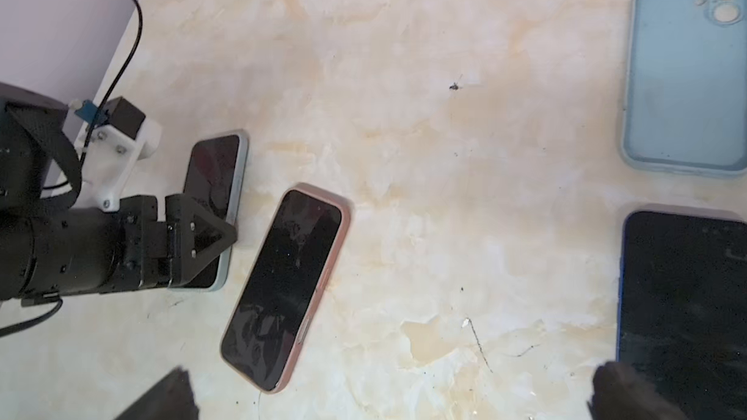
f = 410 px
Prompt: Hit the light blue phone case at pixel (688, 114) sideways toward the farthest side edge of the frame. Which way is that, left or right?
Response: Left

Prompt: After the wrist spins the camera 360 degrees about its viewing axis, where does the bare phone at pixel (216, 154) appear, right or left?
Response: Left

Prompt: If the pink-cased phone at pixel (334, 200) slid into the bare phone at pixel (216, 154), which way would the bare phone at pixel (216, 154) get knocked from the camera's view, right or left?
Response: Left

Prompt: If the image were rotated a full 360 degrees, which side would the light blue phone case at pixel (688, 114) be on, right or left?
Response: Right

